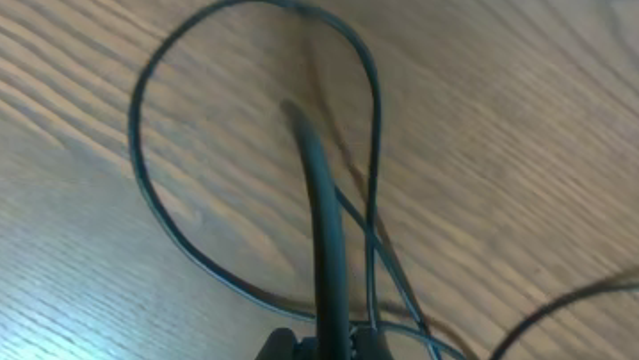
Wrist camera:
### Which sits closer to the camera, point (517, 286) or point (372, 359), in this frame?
point (372, 359)

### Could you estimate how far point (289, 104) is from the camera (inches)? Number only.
12.6

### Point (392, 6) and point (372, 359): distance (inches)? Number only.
11.3

